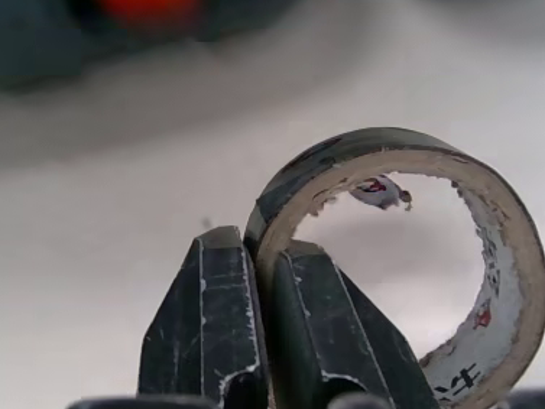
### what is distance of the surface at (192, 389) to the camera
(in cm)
6.0

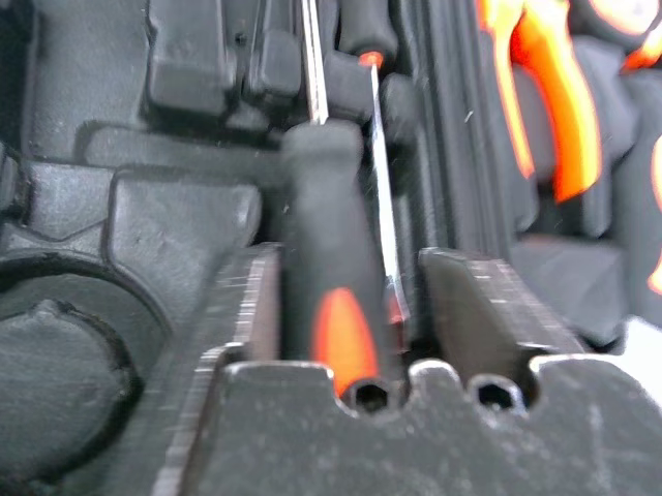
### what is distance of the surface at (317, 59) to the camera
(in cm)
12.1

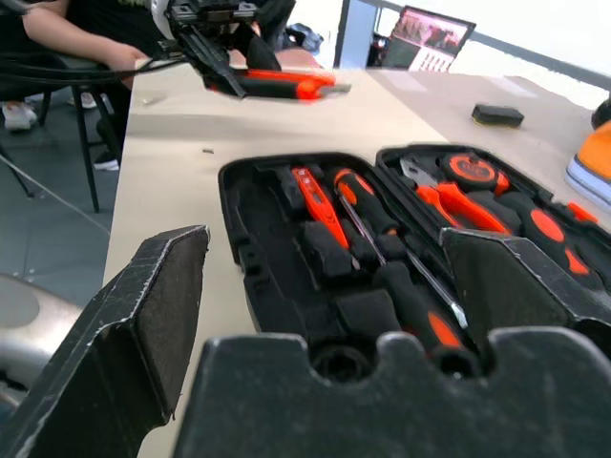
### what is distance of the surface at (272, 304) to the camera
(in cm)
20.8

